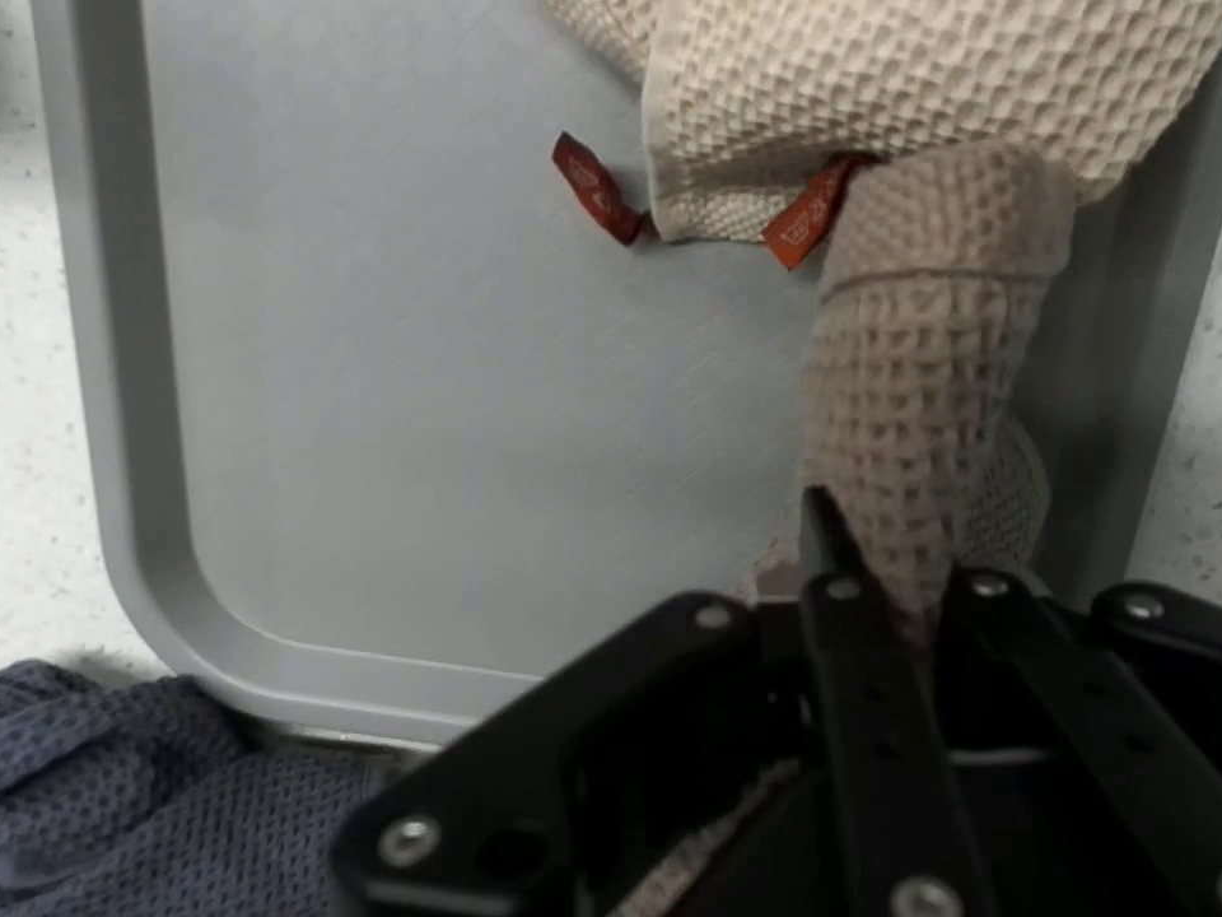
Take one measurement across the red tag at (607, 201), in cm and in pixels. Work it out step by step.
Physical size ≈ 3.1 cm
Edge pixels: (556, 145), (638, 235)
Apparent size = √((638 - 556)² + (235 - 145)²) = 122 px
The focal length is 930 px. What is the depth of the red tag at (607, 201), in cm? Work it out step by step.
Depth = focal length · physical size / apparent size = 930 · 3.1 / 122 = 23.6 cm
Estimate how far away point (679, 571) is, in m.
0.29
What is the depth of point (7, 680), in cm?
29.4
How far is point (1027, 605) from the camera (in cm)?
12.2
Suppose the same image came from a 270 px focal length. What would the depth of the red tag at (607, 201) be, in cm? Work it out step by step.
Depth = focal length · physical size / apparent size = 270 · 3.1 / 122 = 6.9 cm
